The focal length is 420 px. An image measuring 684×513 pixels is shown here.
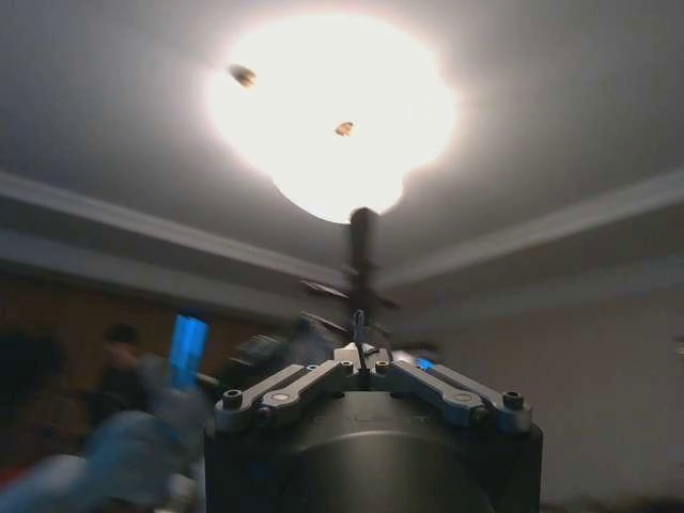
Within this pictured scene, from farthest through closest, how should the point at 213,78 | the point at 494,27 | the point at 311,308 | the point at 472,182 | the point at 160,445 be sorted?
the point at 311,308, the point at 472,182, the point at 213,78, the point at 494,27, the point at 160,445

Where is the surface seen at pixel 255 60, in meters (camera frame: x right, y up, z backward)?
(-0.346, 0.859, -1.779)

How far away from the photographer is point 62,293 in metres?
4.25

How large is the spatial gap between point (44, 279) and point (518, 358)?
186.81 inches

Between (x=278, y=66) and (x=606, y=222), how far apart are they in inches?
89.55

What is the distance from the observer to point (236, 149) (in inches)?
94.60

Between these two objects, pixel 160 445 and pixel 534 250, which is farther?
pixel 534 250

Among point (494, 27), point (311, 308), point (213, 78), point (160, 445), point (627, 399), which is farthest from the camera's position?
point (311, 308)

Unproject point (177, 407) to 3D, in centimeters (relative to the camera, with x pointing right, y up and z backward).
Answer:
(-20.2, -18.7, -53.0)

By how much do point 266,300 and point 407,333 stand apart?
184.7 centimetres

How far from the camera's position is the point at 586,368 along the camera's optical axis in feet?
11.43

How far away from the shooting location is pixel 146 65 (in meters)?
1.87

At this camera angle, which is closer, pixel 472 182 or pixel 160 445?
pixel 160 445

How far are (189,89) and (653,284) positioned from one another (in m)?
3.54

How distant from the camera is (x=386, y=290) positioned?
430.9 centimetres

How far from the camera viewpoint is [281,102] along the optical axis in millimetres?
1998

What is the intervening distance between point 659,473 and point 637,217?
6.010 feet

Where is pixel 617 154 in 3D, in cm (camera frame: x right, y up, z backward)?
(150.2, 57.2, -222.0)

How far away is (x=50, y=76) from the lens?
6.456 ft

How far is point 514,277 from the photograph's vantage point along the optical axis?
3.82 meters

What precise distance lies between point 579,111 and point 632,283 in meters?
2.07

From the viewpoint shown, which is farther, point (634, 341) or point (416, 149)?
point (634, 341)

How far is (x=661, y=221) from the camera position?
263.8cm
